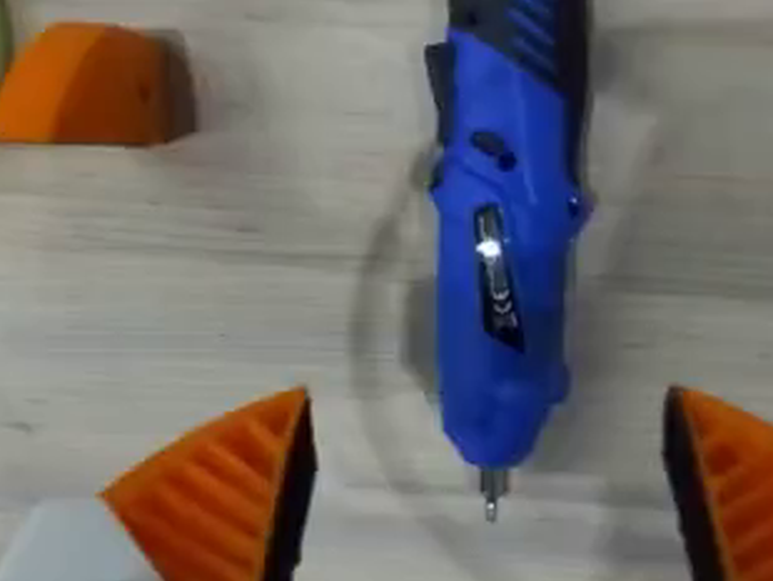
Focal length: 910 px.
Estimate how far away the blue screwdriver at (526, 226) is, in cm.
31.6
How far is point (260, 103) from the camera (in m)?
0.344
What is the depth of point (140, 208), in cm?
35.6
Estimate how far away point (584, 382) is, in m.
0.361
